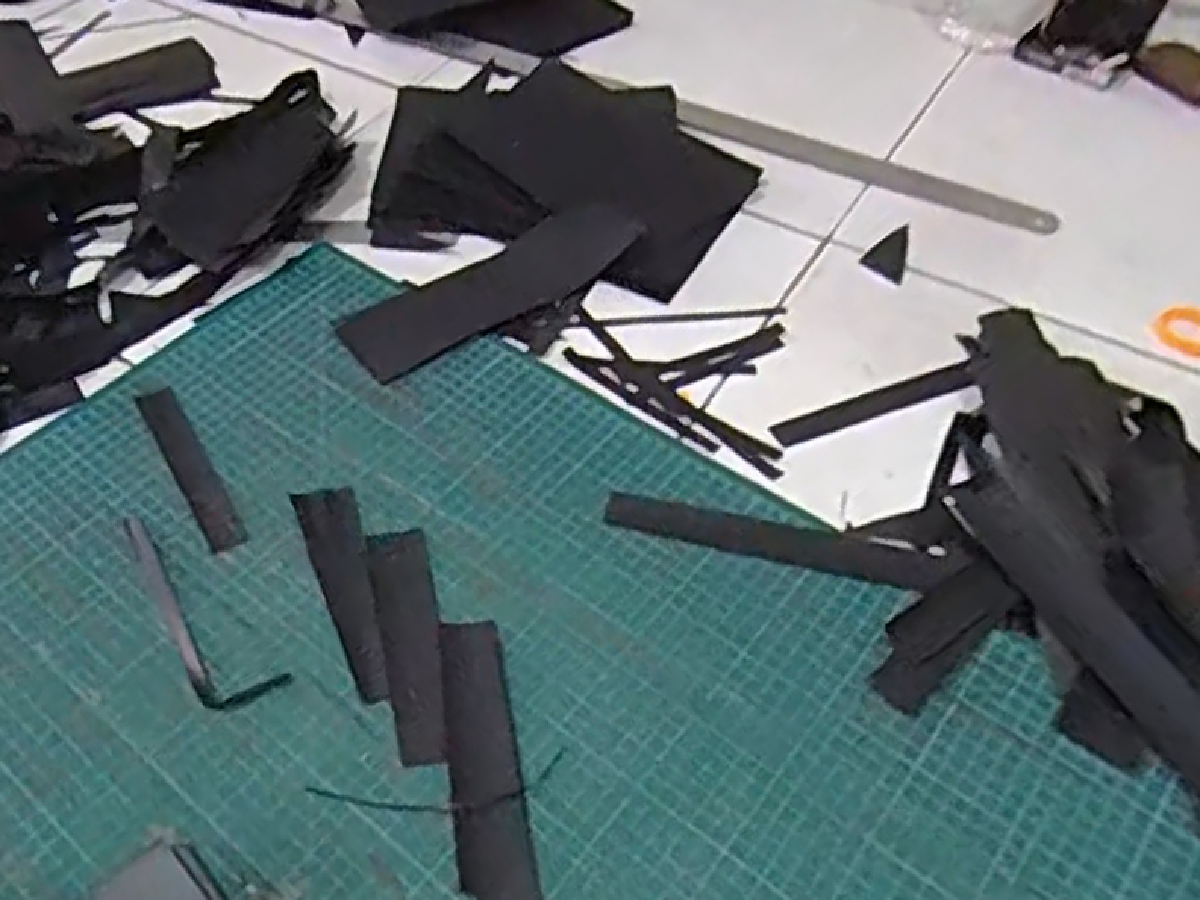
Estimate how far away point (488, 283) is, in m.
0.790
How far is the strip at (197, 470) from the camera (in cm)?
68.4
